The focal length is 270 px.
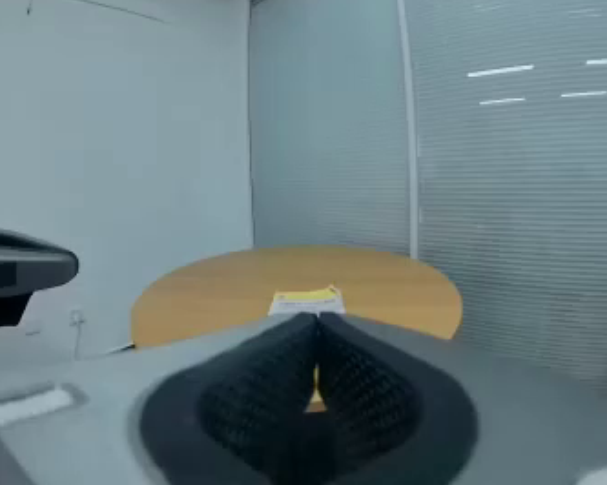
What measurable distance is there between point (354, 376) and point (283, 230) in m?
1.65

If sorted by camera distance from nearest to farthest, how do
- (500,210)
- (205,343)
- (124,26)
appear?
(205,343)
(500,210)
(124,26)

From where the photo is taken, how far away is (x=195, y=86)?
1624mm

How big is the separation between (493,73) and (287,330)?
123.0 centimetres

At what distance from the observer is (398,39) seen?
1.00 metres

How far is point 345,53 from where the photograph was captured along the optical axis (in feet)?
3.89

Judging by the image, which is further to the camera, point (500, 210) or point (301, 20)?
point (301, 20)

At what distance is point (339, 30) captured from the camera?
3.822ft

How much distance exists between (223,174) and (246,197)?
246mm

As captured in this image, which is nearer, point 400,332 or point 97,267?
point 400,332

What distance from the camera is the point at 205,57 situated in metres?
1.62

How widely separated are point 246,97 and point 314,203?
91.0cm

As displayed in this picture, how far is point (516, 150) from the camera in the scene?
839 mm

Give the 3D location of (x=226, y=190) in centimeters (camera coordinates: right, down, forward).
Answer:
(-55.2, -35.9, 191.6)

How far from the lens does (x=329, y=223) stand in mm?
1490

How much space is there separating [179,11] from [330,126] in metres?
1.41

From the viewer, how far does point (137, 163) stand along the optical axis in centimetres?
146.2

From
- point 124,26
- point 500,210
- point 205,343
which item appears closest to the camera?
point 205,343

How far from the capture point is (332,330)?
0.348ft

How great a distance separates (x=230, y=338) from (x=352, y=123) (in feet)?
4.42

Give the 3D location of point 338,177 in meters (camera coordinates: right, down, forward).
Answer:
(0.180, -0.332, 1.389)

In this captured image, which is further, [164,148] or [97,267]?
[164,148]

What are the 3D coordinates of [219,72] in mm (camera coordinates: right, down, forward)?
(-642, -1221, 1722)
